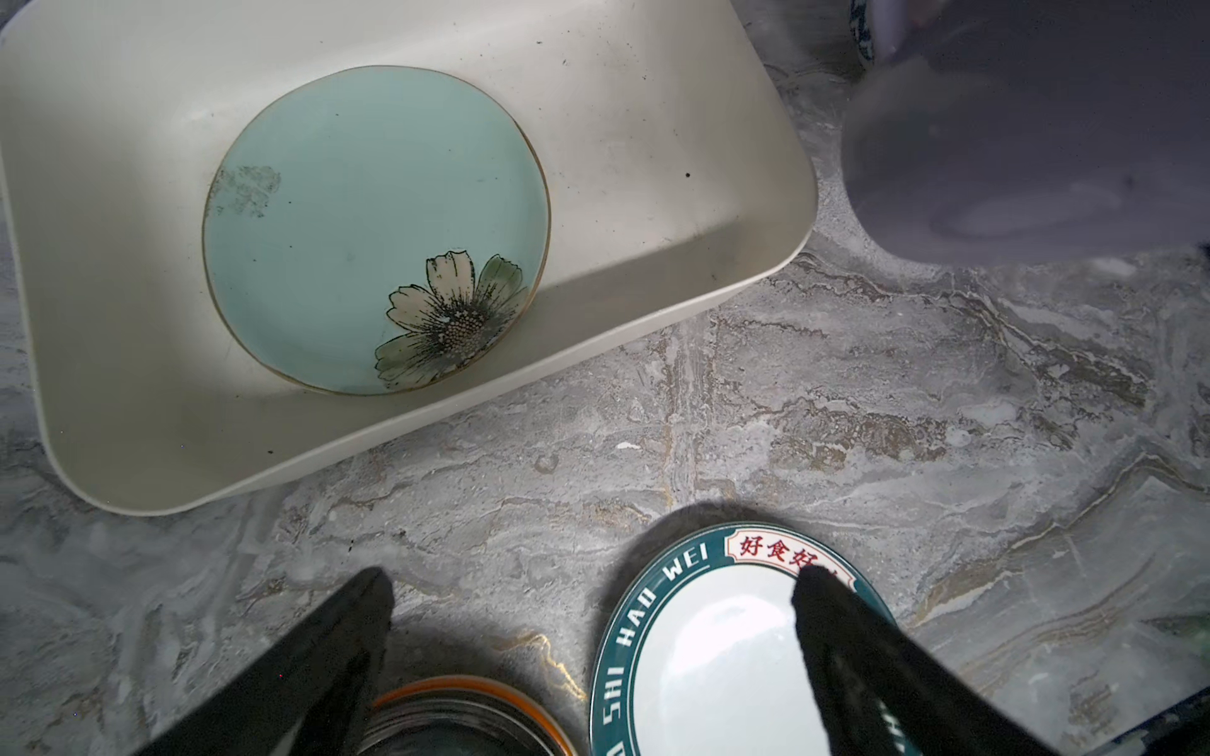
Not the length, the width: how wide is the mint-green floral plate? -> about 8.3 in
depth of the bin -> about 12.0 in
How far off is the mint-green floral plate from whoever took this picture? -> about 10.6 in
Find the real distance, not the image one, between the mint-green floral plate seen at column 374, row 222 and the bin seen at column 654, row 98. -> about 8.2 in
